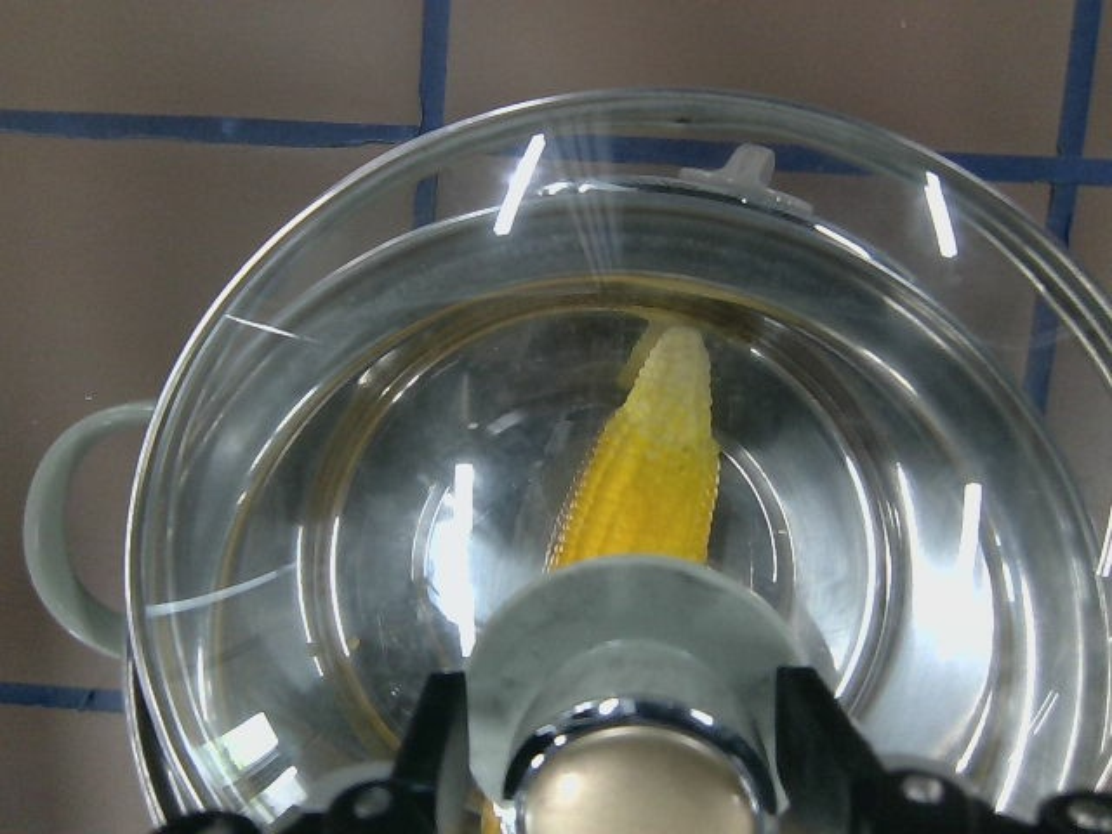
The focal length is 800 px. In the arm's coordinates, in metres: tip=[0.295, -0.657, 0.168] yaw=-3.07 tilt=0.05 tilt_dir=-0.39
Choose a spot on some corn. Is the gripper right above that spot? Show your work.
Corn: pixel (643, 496)
Going straight down, the gripper lands at: (621, 713)
Gap right in the image ~ 0.009 m
Gap up in the image ~ 0.029 m
Image right, in the arm's axes = (cos(yaw), sin(yaw)) = (cos(-3.07), sin(-3.07)) = (-0.997, -0.072)
Image up, in the arm's axes = (-sin(yaw), cos(yaw)) = (0.072, -0.997)
Move = gap right * image right + gap up * image up = 0.009 * (-0.997, -0.072) + 0.029 * (0.072, -0.997) = (-0.007, -0.030) m
Target = tip + move = (0.295, -0.657) + (-0.007, -0.030) = (0.288, -0.687) m
Length of the move = sqrt((-0.007)**2 + (-0.030)**2) = 0.031 m
Lined up (within 0.02 m)? 0.031 >= 0.02, so no
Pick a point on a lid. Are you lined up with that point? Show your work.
Lid: pixel (384, 409)
Going straight down, the gripper lands at: (621, 713)
Gap right in the image ~ -0.070 m
Gap up in the image ~ 0.055 m
Image right, in the arm's axes = (cos(yaw), sin(yaw)) = (cos(-3.07), sin(-3.07)) = (-0.997, -0.072)
Image up, in the arm's axes = (-sin(yaw), cos(yaw)) = (0.072, -0.997)
Move = gap right * image right + gap up * image up = -0.070 * (-0.997, -0.072) + 0.055 * (0.072, -0.997) = (0.074, -0.050) m
Target = tip + move = (0.295, -0.657) + (0.074, -0.050) = (0.369, -0.707) m
Length of the move = sqrt(0.074**2 + (-0.050)**2) = 0.089 m
Lined up (within 0.02 m)? 0.089 >= 0.02, so no
